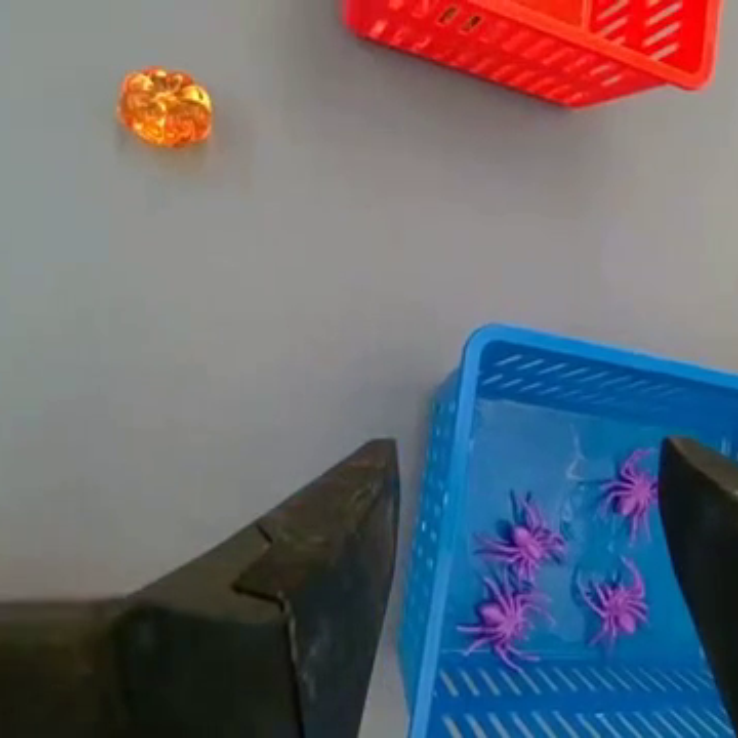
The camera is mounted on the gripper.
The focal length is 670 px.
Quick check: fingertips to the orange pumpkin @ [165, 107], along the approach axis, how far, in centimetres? Still 10 centimetres.
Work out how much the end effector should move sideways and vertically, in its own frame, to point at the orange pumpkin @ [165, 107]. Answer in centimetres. Go 9 centimetres left and 6 centimetres up.
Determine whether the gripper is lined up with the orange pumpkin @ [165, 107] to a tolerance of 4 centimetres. No
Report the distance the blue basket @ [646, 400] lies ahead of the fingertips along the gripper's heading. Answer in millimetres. Roughly 103 millimetres ahead of the tips.
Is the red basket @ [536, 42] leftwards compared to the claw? No
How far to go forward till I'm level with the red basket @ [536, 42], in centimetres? About 12 centimetres, forward only.
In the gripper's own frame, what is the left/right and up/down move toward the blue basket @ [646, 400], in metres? Move the gripper 0.05 metres right and 0.03 metres down.
